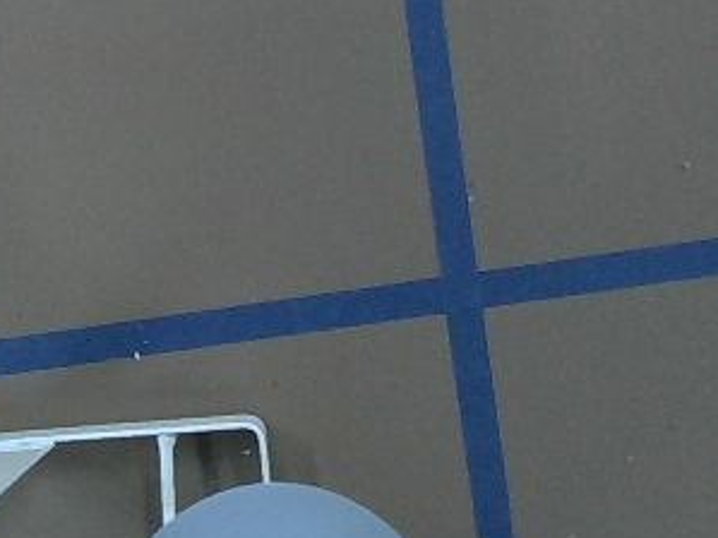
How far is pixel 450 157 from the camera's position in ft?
1.002

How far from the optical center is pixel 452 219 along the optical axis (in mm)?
306

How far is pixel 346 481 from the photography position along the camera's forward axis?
30.6cm

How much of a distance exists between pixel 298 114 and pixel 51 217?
73mm

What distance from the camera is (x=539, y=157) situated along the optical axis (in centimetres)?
30.7

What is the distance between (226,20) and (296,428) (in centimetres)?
11.3

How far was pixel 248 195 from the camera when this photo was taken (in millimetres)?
302

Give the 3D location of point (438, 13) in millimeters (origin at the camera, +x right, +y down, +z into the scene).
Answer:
(21, -69, 304)

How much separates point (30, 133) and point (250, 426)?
0.328 ft

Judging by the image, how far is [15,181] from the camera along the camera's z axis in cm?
29.8

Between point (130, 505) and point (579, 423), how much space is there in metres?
0.124

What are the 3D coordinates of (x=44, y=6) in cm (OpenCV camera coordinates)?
(-8.6, -7.2, 29.8)

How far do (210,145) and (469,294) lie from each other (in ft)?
0.266

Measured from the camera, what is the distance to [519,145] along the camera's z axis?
30.6 cm

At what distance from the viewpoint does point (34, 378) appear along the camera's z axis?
30.0 centimetres

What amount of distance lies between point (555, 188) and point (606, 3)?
0.167ft

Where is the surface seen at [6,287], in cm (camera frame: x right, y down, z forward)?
(-9.7, 0.5, 29.9)

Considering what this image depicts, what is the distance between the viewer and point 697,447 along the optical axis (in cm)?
31.1
